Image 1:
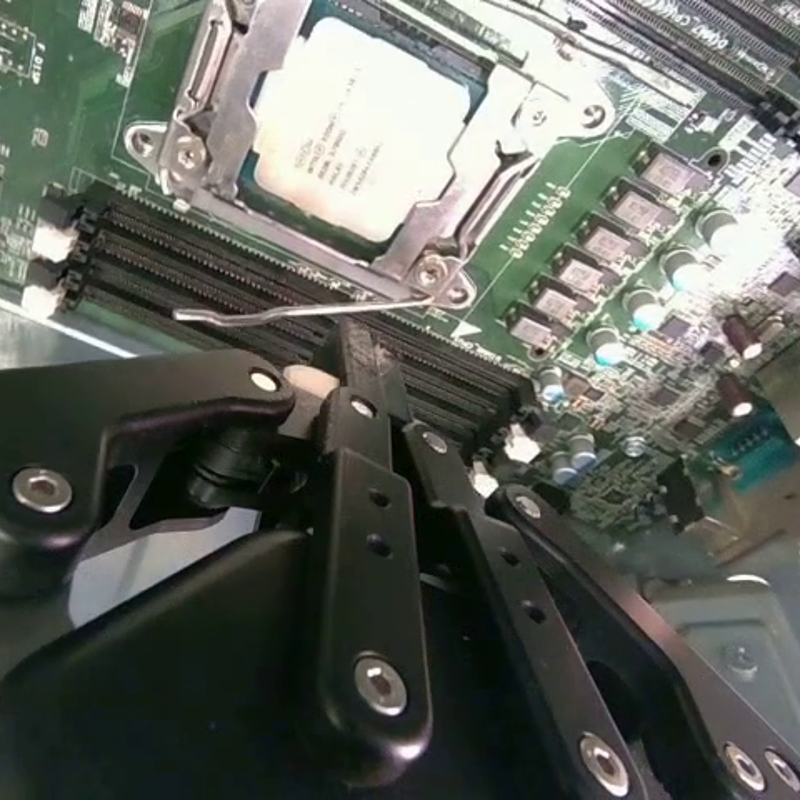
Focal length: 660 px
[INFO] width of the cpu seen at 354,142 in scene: 4.9 centimetres
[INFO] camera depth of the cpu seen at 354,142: 15.7 centimetres
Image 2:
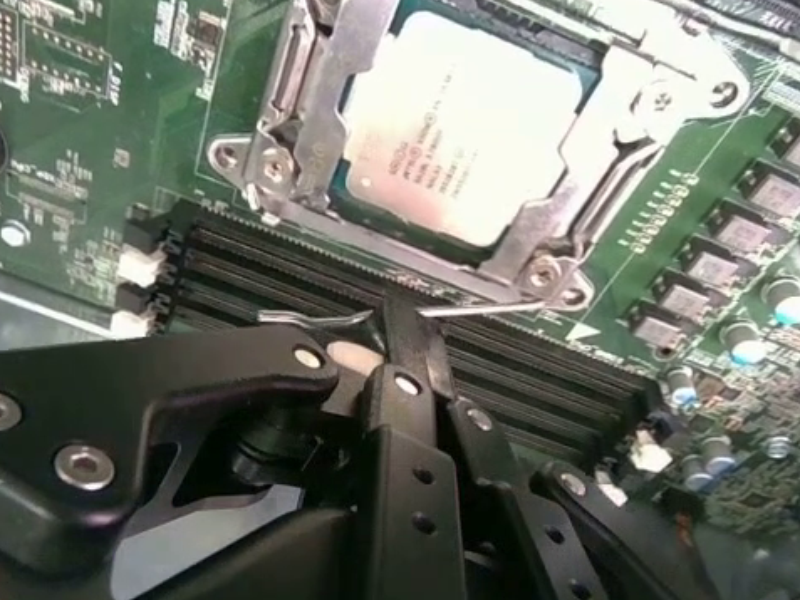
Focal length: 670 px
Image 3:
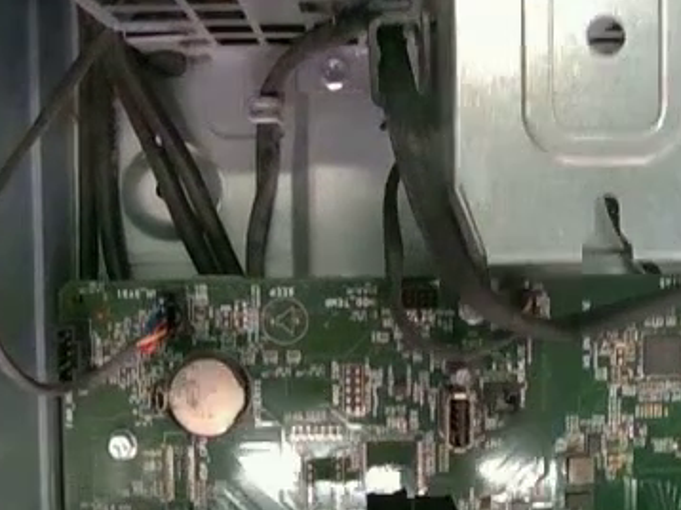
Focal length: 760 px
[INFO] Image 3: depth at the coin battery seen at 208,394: 19.8 centimetres
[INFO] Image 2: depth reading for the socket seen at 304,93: 14.4 centimetres
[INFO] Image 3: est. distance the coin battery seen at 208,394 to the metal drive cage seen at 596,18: 13.4 centimetres
